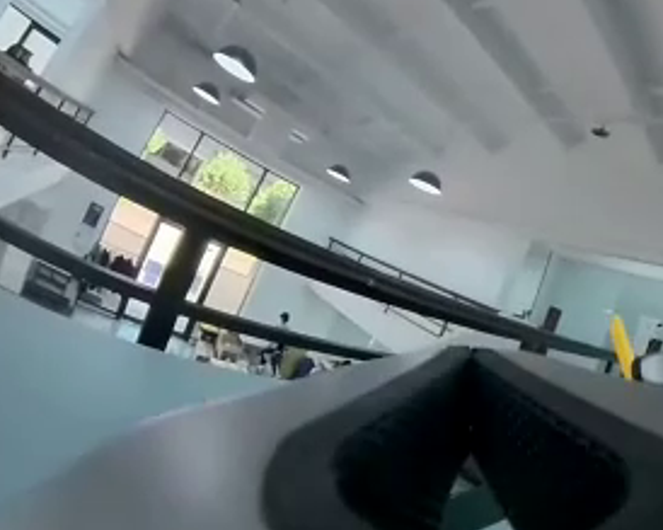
Find the depth of the spot at 269,61. I need it in m.
Answer:
5.51 meters
At what distance from the camera does the spot at 381,52 appear? I need it in m.
Answer:
4.13 meters
Taking depth into account, what's the distance between the spot at 381,100 and the spot at 381,52? I need it in m.
Answer:
1.29 meters
Between the spot at 528,32 and the spot at 410,255, which is further from where the shot was taken?
Answer:
the spot at 410,255
Where along the depth axis is the spot at 596,52, counting from the camera? I need it in m.
Answer:
2.39 meters
Pick the farther one: the spot at 383,180 or the spot at 381,100.
Answer:
the spot at 383,180
